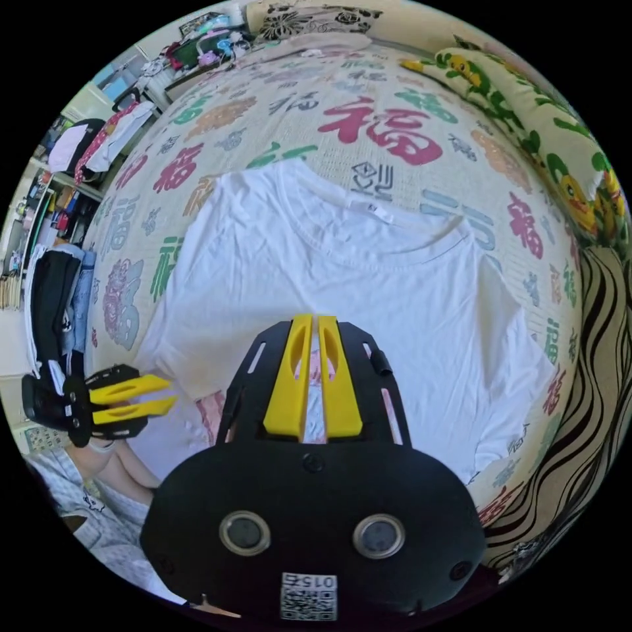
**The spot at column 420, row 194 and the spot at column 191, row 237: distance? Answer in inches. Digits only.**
11.5

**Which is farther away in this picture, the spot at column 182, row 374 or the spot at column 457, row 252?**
spot at column 182, row 374

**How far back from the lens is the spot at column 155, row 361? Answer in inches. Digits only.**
7.9

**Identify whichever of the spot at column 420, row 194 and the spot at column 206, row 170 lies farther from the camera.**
spot at column 206, row 170

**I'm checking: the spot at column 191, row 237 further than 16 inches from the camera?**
no

